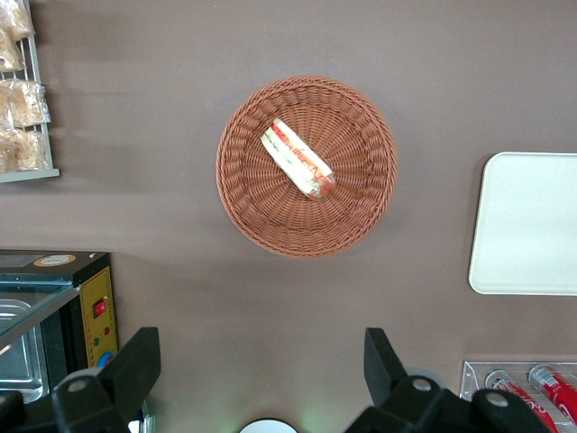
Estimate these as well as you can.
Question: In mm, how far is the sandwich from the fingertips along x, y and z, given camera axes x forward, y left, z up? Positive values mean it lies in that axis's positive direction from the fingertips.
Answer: (352, -22, 142)

